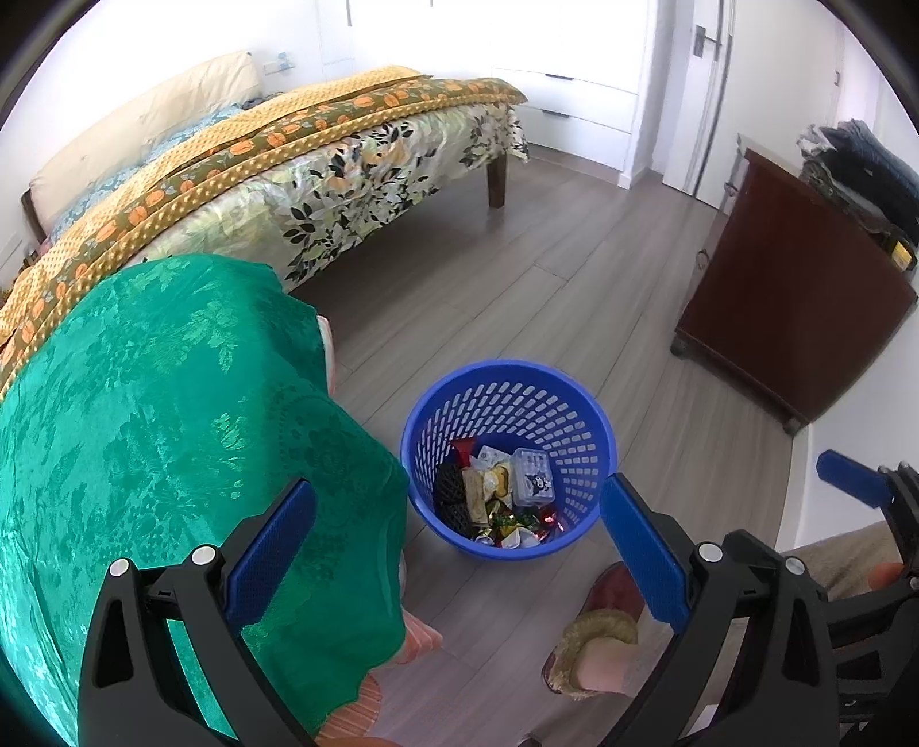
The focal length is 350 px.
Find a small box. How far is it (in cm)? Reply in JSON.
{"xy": [532, 475], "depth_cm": 54.4}
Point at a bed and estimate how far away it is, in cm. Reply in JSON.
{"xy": [321, 156], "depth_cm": 55.3}
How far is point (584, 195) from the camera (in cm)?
130.7
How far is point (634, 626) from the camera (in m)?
0.389
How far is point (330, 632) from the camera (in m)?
0.139
